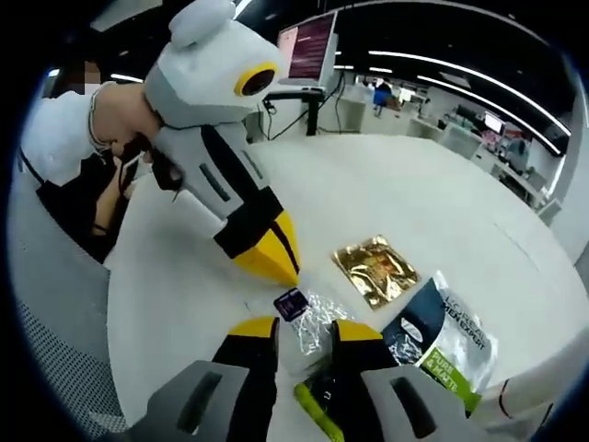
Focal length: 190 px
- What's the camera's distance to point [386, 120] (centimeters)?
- The camera is 222.9 cm from point [386, 120].
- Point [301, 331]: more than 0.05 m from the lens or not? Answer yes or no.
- yes
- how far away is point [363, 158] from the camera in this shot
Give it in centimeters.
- Depth: 37.4 cm.
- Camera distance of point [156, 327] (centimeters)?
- Approximately 10.2 cm.
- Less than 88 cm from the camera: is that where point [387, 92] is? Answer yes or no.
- no
